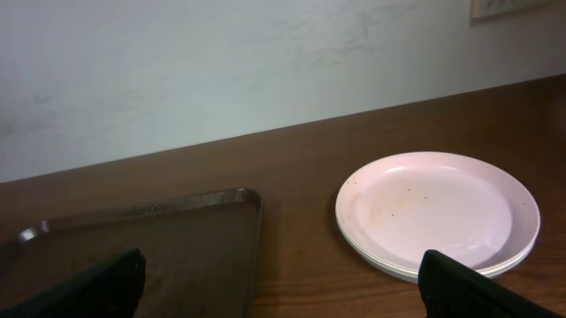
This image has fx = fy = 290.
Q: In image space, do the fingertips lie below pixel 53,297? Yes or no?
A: no
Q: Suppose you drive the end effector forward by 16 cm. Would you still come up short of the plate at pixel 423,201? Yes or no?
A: yes
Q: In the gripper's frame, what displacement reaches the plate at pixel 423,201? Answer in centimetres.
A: right 16.3 cm, down 11.1 cm, forward 20.8 cm
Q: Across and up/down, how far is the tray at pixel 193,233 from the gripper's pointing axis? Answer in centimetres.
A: left 11.8 cm, down 18.0 cm
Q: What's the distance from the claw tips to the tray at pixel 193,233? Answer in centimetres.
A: 31.8 cm
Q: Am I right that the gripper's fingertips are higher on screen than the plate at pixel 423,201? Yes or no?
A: no
